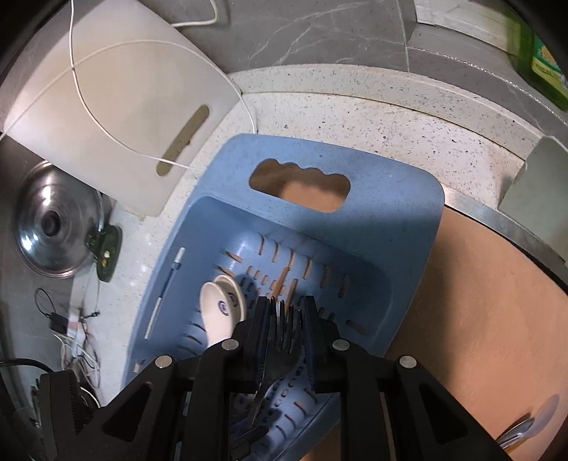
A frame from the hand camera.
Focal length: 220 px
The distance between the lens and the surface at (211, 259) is 20.9 cm.
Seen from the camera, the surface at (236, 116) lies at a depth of 31.8 cm.
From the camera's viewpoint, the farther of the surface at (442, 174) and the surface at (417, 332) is the surface at (442, 174).
